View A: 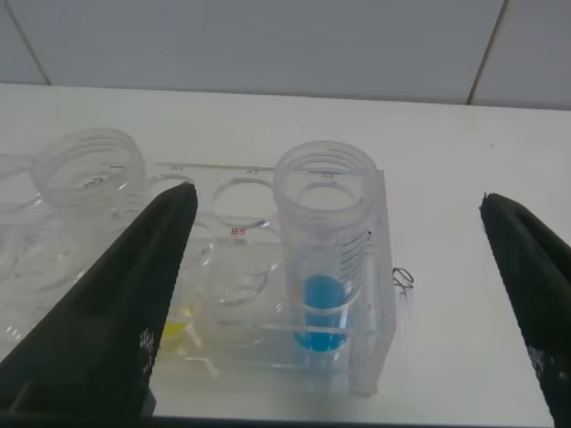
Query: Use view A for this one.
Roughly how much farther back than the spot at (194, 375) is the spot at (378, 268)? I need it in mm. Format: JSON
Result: {"answer_mm": 38}
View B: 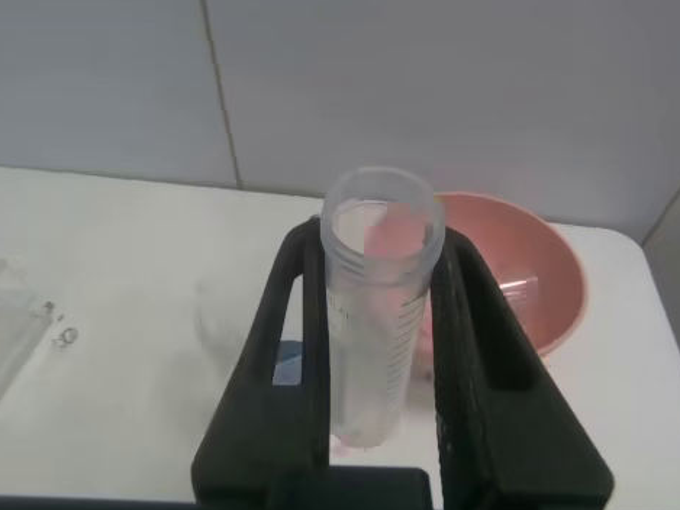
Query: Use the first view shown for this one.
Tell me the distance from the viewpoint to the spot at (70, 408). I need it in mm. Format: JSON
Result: {"answer_mm": 64}
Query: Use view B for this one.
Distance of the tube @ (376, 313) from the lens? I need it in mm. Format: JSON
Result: {"answer_mm": 119}
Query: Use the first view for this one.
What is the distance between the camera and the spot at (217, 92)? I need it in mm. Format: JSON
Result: {"answer_mm": 369}
